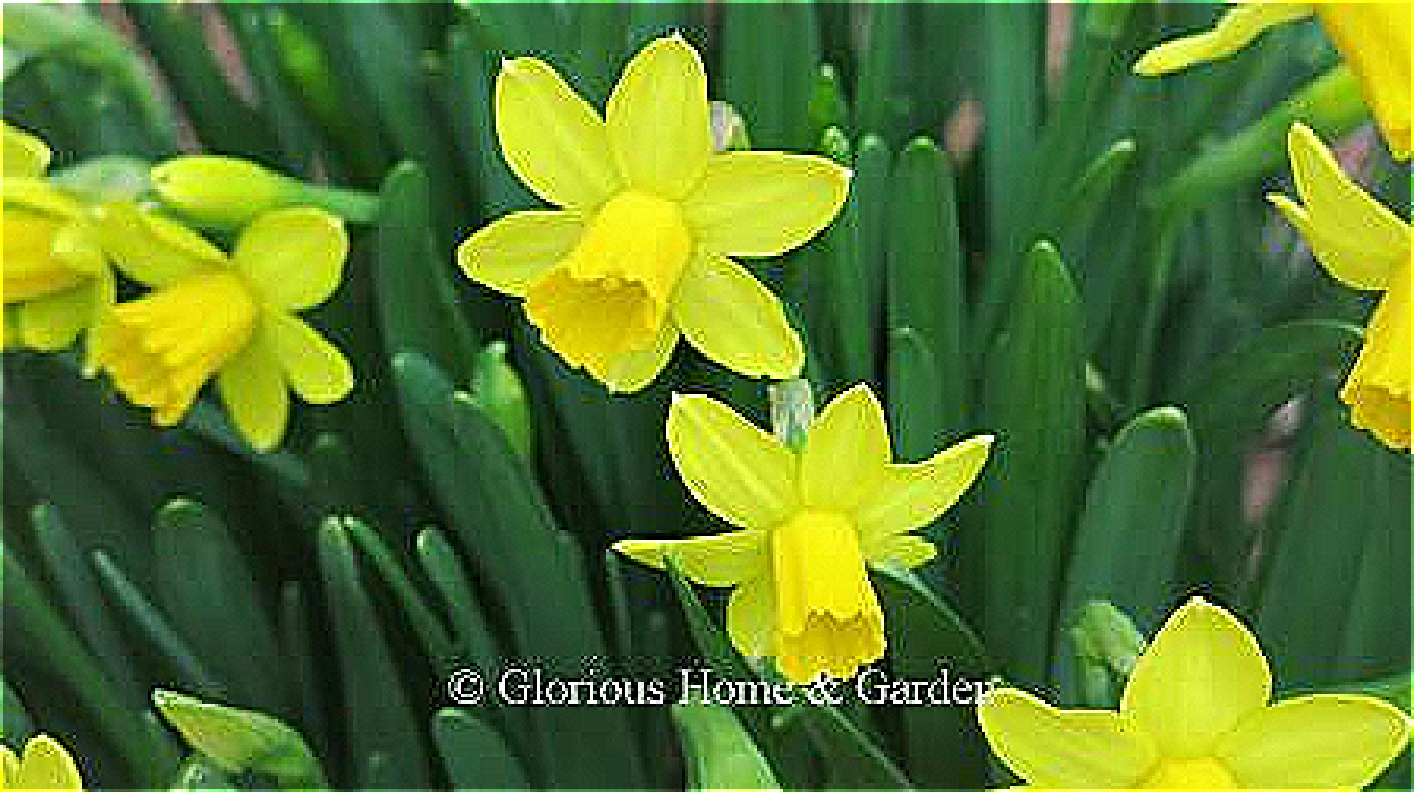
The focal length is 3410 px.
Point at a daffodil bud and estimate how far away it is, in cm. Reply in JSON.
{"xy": [219, 187], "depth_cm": 61.6}
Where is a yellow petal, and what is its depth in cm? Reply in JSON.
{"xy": [765, 203], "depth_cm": 51.6}
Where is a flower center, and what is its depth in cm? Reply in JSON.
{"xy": [613, 282], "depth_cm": 51.8}
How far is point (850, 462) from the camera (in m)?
0.519
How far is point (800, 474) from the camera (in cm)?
52.5
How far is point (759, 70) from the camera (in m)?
0.640
